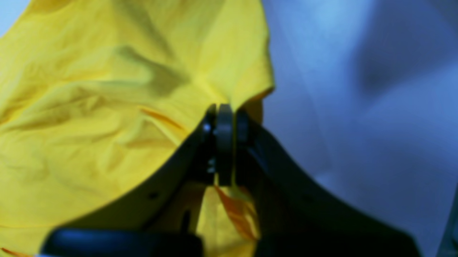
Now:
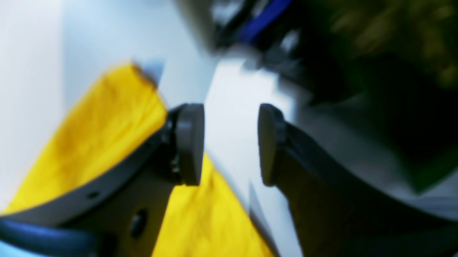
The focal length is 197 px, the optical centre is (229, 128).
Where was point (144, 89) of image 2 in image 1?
out of view
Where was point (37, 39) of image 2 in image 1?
out of view
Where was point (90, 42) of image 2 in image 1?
out of view
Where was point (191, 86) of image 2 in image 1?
out of view
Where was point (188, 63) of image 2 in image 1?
out of view
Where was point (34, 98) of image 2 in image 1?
out of view
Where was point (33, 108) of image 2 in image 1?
out of view
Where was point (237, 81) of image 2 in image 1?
out of view
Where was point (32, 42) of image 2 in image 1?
out of view
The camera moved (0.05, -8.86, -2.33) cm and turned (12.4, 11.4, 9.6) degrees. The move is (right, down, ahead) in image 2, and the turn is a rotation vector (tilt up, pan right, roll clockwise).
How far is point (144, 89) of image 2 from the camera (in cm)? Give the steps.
Match in image 1: out of view, so can't triangulate
Depth ≈ 21.6 cm
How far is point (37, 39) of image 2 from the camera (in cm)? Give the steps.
Match in image 1: out of view, so can't triangulate
Depth ≈ 23.7 cm
